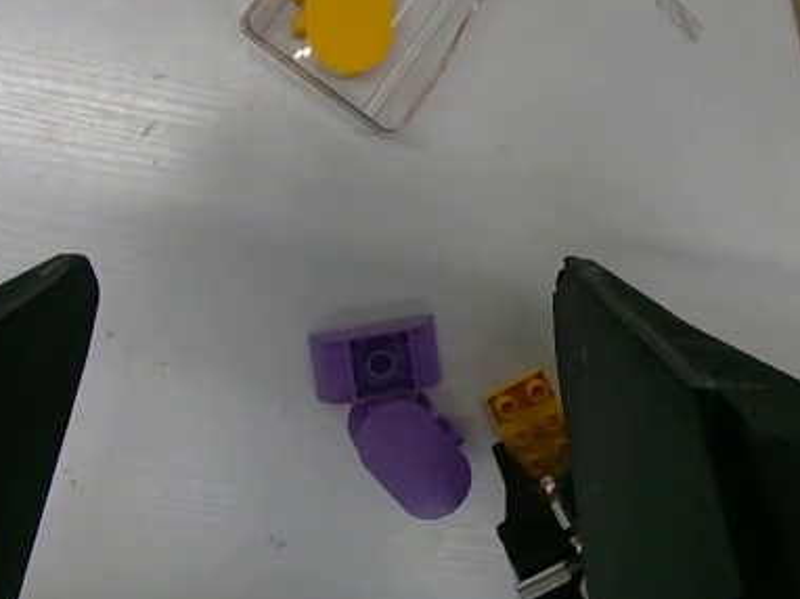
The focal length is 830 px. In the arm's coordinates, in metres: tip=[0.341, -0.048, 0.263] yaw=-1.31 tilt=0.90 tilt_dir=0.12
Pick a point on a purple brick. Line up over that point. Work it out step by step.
Purple brick: at (390, 357)
Spot straight below the gripper: (237, 220)
Error right in the picture: about 0.071 m
Error up in the picture: about -0.063 m
Picture right, in the arm's axes = (cos(yaw), sin(yaw)) = (cos(-1.31), sin(-1.31)) = (0.258, -0.966)
Picture up, in the arm's axes = (-sin(yaw), cos(yaw)) = (0.966, 0.258)
Move = error right * picture right + error up * picture up = 0.071 * (0.258, -0.966) + (-0.063) * (0.966, 0.258) = (-0.043, -0.085) m
Target = tip + move = (0.341, -0.048) + (-0.043, -0.085) = (0.298, -0.133) m
Length of the move = sqrt((-0.043)^2 + (-0.085)^2) = 0.095 m
Lined up before moving (within 0.02 m)? 0.095 >= 0.02, so no
